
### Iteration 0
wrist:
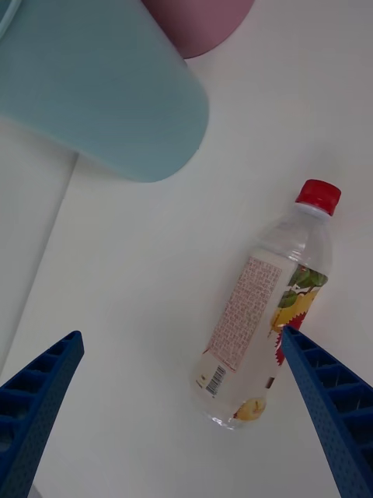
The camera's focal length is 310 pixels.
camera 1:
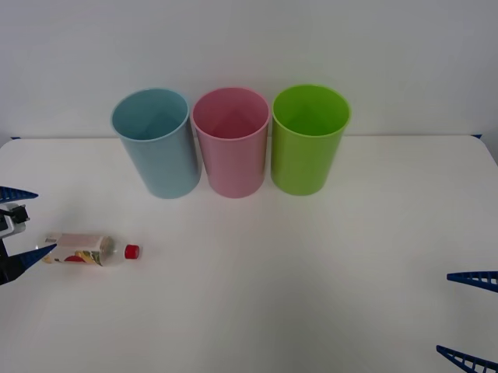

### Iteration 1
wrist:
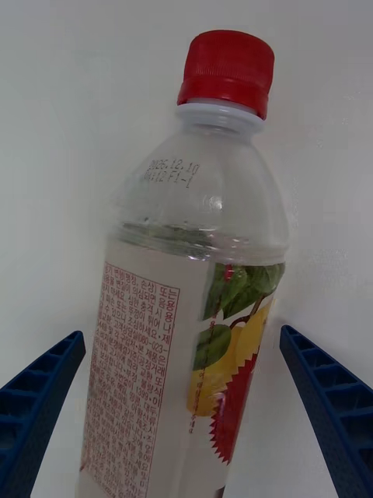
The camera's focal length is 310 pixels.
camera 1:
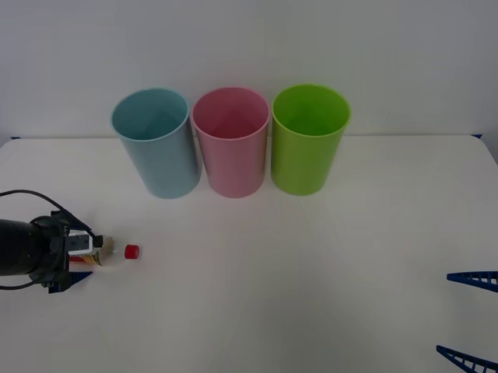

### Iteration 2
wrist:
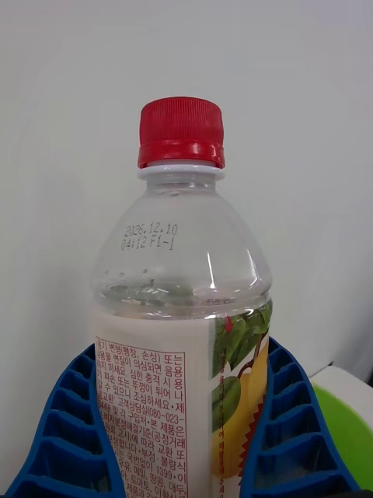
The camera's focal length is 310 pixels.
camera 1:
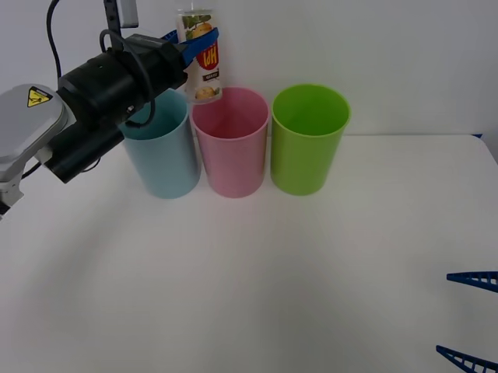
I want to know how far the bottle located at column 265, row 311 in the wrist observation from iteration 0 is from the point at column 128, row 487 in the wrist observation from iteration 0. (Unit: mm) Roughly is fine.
281
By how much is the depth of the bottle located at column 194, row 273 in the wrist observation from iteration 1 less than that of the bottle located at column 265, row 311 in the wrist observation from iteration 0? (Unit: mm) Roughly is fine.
143
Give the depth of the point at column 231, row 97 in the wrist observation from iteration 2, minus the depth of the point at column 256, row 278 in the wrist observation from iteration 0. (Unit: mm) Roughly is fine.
48
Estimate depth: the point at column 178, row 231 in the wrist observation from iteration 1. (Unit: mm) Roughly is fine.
91
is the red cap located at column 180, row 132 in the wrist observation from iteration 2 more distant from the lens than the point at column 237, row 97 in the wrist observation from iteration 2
Nope
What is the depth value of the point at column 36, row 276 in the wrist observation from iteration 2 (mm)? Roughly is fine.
232
